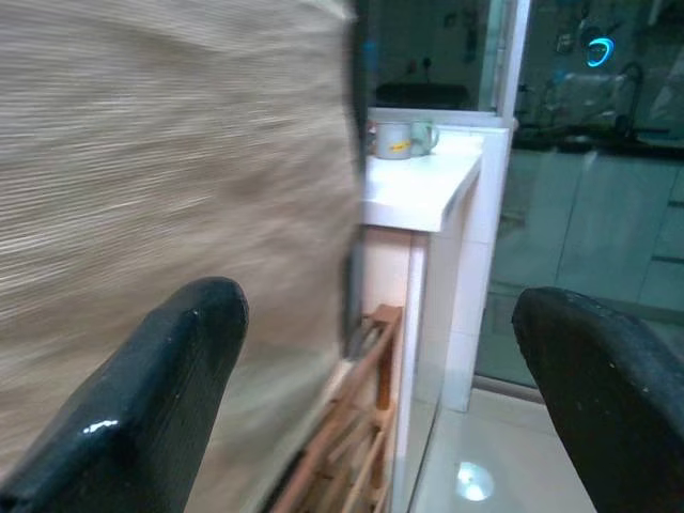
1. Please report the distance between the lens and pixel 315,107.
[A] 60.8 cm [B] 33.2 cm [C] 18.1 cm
B
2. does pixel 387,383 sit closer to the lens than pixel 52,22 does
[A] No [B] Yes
A
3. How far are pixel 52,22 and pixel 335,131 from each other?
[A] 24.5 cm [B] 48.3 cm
A
